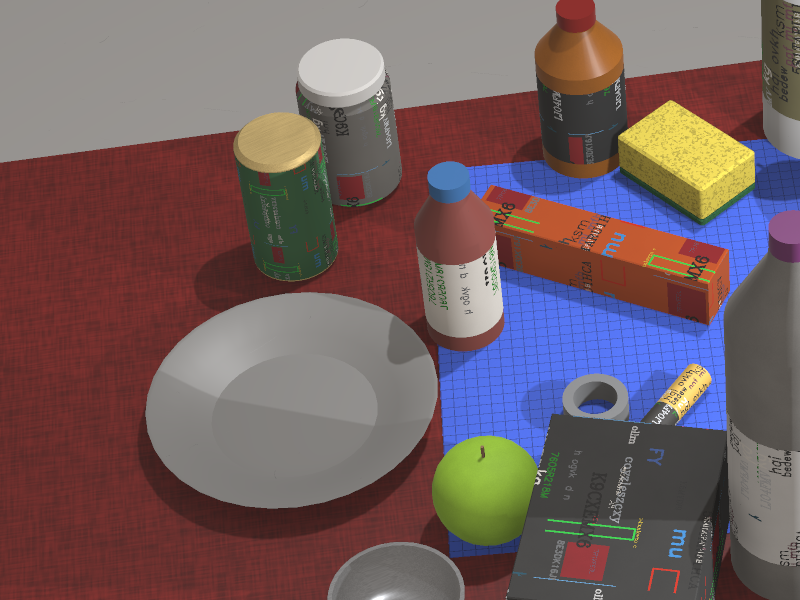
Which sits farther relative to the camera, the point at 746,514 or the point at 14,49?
the point at 14,49

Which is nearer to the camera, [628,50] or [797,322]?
[797,322]

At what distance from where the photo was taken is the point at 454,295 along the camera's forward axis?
213.0 centimetres

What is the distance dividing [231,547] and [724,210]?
1.575 ft

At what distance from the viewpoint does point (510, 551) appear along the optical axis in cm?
203.1

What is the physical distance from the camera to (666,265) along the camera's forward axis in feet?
7.057

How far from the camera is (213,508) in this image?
2.088m

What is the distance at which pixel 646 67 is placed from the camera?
376.0 centimetres

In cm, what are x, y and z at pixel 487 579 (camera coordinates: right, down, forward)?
(6.0, 19.3, 201.7)

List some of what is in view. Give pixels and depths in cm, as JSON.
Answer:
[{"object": "bottle", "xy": [580, 92], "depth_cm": 222.8}, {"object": "box", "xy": [609, 255], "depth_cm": 216.4}]

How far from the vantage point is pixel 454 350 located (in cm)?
217.3

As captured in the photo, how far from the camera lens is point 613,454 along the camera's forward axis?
6.470ft

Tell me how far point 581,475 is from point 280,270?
372mm

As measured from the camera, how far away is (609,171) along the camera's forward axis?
2.293 m

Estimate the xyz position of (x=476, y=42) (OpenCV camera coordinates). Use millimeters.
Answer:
(100, -337, 3829)

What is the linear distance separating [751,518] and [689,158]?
1.306 ft

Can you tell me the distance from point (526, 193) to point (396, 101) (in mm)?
1490

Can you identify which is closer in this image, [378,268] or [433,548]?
[433,548]
